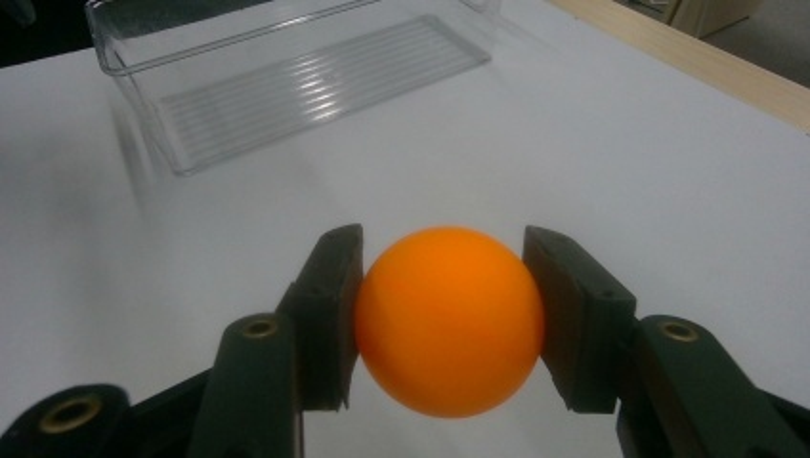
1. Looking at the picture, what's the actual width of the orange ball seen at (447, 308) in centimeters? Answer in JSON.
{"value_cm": 3.6}
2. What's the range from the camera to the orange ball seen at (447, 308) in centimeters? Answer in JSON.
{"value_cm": 6.8}
